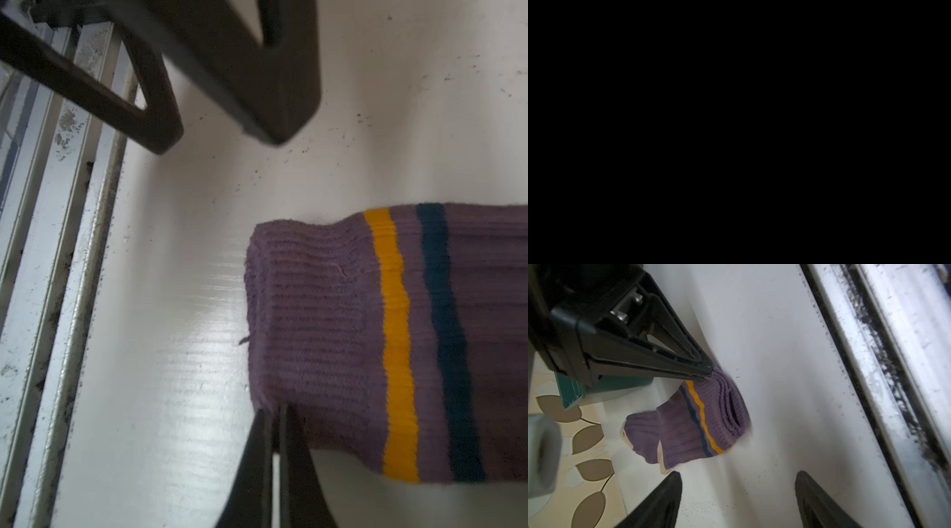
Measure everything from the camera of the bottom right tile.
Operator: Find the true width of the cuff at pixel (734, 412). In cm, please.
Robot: Approximately 2.1 centimetres.
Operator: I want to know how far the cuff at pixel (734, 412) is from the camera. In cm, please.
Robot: Maybe 13.8 centimetres.
